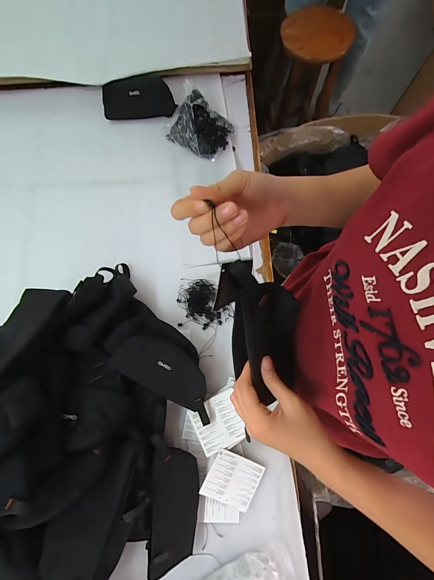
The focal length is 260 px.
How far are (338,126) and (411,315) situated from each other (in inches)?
38.70

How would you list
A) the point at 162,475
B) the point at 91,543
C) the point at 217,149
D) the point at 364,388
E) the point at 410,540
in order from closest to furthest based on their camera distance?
the point at 364,388
the point at 410,540
the point at 91,543
the point at 162,475
the point at 217,149

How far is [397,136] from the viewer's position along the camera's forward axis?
0.860ft

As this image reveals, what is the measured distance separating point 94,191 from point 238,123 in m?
0.421

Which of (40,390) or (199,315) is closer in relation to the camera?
(40,390)

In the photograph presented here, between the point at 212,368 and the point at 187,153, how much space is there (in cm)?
54.1

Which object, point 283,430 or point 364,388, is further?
point 283,430

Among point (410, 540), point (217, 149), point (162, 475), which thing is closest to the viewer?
point (410, 540)

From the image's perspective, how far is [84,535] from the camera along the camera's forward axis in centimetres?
39.9

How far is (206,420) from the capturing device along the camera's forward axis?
50.5 cm

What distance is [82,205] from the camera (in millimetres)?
711

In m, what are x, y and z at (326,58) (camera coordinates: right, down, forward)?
(0.412, -0.869, 0.979)

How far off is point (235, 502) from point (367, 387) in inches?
17.55

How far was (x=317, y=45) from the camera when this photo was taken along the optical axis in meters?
0.935

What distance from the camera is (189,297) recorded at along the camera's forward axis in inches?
23.56

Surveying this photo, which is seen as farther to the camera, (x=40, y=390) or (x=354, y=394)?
(x=40, y=390)

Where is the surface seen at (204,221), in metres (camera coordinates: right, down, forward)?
(-0.010, -0.058, 0.223)

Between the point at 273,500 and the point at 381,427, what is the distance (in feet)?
1.395

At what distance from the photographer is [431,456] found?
6.60 inches

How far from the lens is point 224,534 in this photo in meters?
0.496

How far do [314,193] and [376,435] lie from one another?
0.242 metres

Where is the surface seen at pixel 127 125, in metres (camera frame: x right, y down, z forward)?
(-0.241, -0.446, 0.716)

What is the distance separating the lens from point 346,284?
22.8 centimetres
